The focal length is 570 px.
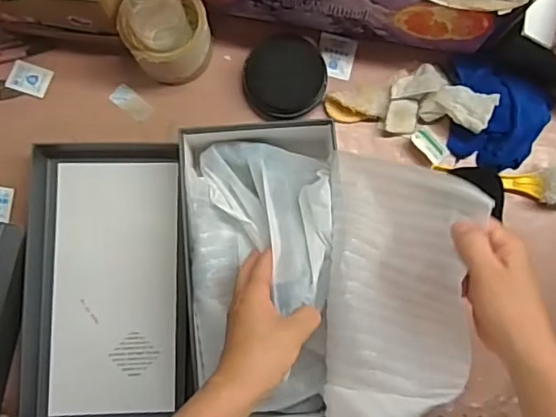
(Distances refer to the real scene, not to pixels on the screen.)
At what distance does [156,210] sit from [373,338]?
28.8 cm

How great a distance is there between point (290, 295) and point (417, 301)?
4.32 inches

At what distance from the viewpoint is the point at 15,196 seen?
0.65 m

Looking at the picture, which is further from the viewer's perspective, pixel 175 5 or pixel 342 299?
pixel 175 5

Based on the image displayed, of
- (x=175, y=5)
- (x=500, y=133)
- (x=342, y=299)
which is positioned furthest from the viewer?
(x=500, y=133)

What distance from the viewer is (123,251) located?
642 mm

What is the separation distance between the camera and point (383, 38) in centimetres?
66.9

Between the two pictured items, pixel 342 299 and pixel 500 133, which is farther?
pixel 500 133

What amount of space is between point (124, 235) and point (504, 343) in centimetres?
41.2

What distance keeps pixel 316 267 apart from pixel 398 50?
0.31m

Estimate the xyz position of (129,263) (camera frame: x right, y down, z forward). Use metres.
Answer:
(-0.162, 0.060, 0.640)

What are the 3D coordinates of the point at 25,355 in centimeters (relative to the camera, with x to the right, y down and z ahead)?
(-26.1, 15.3, 61.5)

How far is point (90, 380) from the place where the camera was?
24.57 inches

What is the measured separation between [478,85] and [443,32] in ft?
0.24

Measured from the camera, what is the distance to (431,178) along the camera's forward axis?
49.9cm

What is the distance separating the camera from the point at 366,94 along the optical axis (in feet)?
2.13

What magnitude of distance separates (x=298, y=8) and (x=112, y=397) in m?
0.46

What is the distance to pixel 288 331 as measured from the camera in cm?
46.7

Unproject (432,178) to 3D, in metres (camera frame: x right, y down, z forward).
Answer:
(0.138, -0.027, 0.499)

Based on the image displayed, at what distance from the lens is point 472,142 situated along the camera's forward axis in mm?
650

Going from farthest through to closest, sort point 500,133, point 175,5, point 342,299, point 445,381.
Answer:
point 500,133 > point 175,5 > point 342,299 > point 445,381

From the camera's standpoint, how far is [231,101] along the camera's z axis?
683 mm

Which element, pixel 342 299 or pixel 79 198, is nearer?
pixel 342 299
